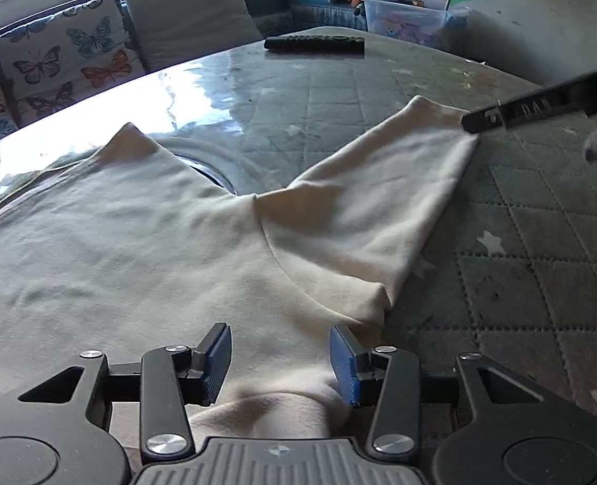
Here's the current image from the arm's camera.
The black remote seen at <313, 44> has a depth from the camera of 56.3 cm.
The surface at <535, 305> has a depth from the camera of 19.3 cm.
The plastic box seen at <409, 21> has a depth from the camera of 137.7 cm.
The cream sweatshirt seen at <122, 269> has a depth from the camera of 22.7 cm.
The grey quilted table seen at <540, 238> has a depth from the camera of 23.2 cm.
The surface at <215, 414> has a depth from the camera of 14.4 cm.
